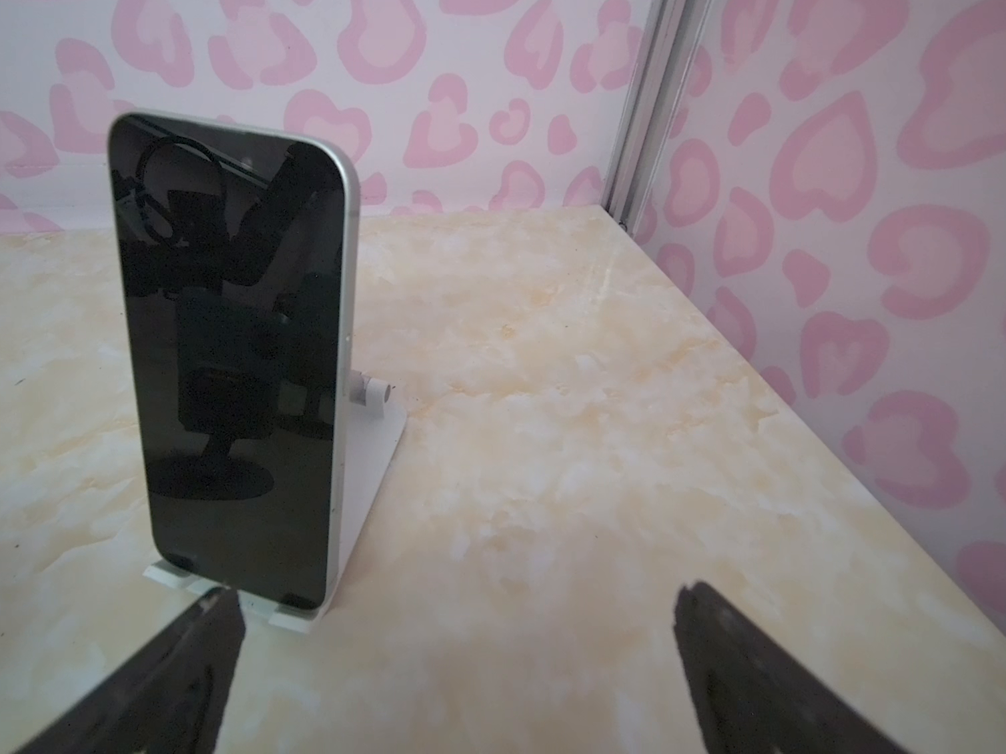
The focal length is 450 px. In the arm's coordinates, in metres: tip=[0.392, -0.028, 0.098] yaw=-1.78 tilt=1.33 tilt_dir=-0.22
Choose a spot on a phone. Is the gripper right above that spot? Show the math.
Phone: pixel (235, 202)
Going straight down, the gripper lands at: (442, 728)
Gap right in the image ~ -0.058 m
Gap up in the image ~ 0.075 m
Image right, in the arm's axes = (cos(yaw), sin(yaw)) = (cos(-1.78), sin(-1.78)) = (-0.208, -0.978)
Image up, in the arm's axes = (-sin(yaw), cos(yaw)) = (0.978, -0.208)
Move = gap right * image right + gap up * image up = -0.058 * (-0.208, -0.978) + 0.075 * (0.978, -0.208) = (0.085, 0.041) m
Target = tip + move = (0.392, -0.028) + (0.085, 0.041) = (0.477, 0.013) m
Distance to move = sqrt(0.085**2 + 0.041**2) = 0.094 m
Lined up (within 0.02 m)? 0.094 >= 0.02, so no
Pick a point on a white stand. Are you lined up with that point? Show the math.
White stand: pixel (377, 416)
Going straight down, the gripper lands at: (442, 728)
Gap right in the image ~ -0.036 m
Gap up in the image ~ 0.120 m
Image right, in the arm's axes = (cos(yaw), sin(yaw)) = (cos(-1.78), sin(-1.78)) = (-0.208, -0.978)
Image up, in the arm's axes = (-sin(yaw), cos(yaw)) = (0.978, -0.208)
Move = gap right * image right + gap up * image up = -0.036 * (-0.208, -0.978) + 0.120 * (0.978, -0.208) = (0.125, 0.010) m
Target = tip + move = (0.392, -0.028) + (0.125, 0.010) = (0.517, -0.018) m
Distance to move = sqrt(0.125**2 + 0.010**2) = 0.125 m
Lined up (within 0.02 m)? 0.125 >= 0.02, so no
